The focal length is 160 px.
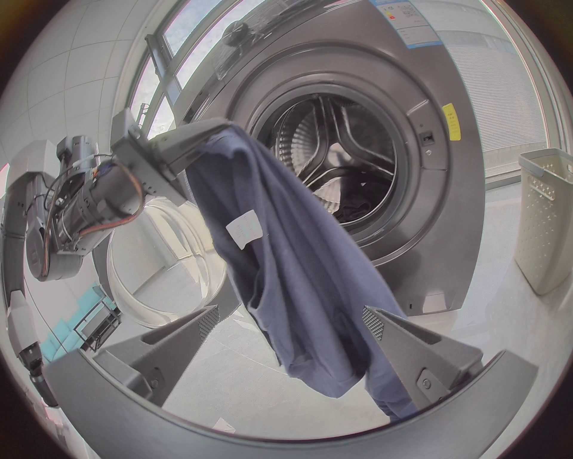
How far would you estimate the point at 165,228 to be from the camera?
0.26 metres

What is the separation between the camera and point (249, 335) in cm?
56.8

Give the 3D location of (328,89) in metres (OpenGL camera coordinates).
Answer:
(0.063, 0.214, -0.183)

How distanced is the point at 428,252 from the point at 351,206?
0.21m

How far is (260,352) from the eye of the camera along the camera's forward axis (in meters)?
0.47

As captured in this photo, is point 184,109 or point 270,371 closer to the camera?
point 184,109

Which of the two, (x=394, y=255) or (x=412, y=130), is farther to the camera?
(x=394, y=255)

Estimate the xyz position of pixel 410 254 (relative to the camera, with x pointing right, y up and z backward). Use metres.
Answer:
(0.249, -0.052, -0.257)

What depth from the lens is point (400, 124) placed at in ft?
0.56

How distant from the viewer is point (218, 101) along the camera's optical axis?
254 mm

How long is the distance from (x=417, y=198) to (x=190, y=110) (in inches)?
20.48

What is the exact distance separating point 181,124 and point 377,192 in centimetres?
57.0

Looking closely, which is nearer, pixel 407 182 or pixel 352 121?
pixel 407 182

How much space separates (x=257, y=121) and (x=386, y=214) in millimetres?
296

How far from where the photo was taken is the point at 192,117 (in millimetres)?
300

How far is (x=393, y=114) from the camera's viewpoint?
16.7 centimetres

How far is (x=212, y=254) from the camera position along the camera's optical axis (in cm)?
31.5
